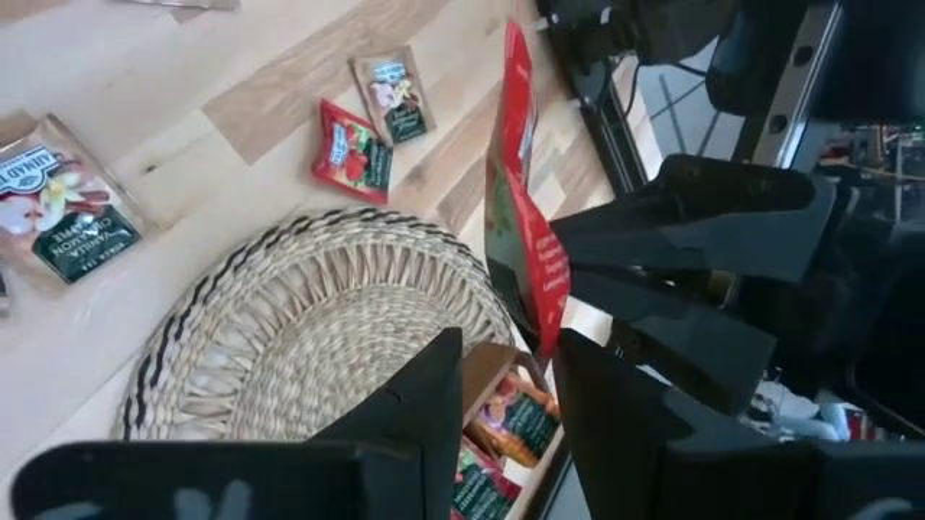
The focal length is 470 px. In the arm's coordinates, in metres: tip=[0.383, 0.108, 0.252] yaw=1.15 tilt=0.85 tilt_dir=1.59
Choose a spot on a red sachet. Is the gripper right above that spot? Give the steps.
Red sachet: at (516, 217)
Going straight down, the gripper lands at: (182, 282)
Error right in the image ≈ -0.009 m (as if seen from straight overhead; perspective puts the point's pixel right of the landing spot)
Error up in the image ≈ 0.028 m
Image right, in the arm's axes = (cos(yaw), sin(yaw)) = (cos(1.15), sin(1.15)) = (0.408, 0.913)
Image up, in the arm's axes = (-sin(yaw), cos(yaw)) = (-0.913, 0.408)
Move = error right × image right + error up × image up = -0.009 × (0.408, 0.913) + 0.028 × (-0.913, 0.408) = (-0.029, 0.003) m
Target = tip + move = (0.383, 0.108) + (-0.029, 0.003) = (0.354, 0.111) m
Length of the move = √((-0.029)² + 0.003²) = 0.029 m
Lined up (within 0.02 m)? 0.029 ≥ 0.02, so no
